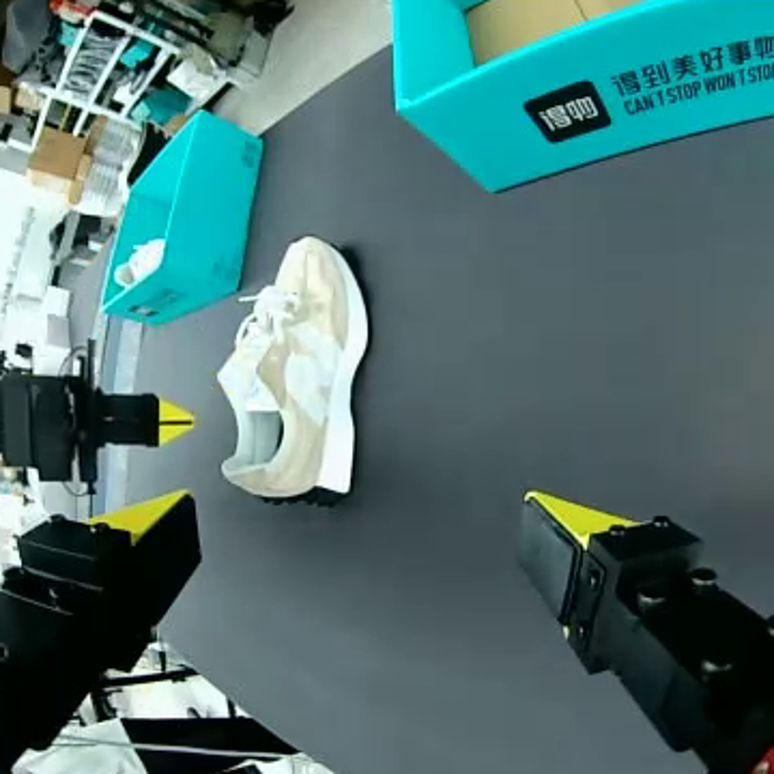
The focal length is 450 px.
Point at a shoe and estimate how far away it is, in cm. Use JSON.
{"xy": [293, 370], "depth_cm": 42.1}
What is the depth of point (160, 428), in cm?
36.9
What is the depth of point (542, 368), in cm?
33.3
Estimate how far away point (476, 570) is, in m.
0.329
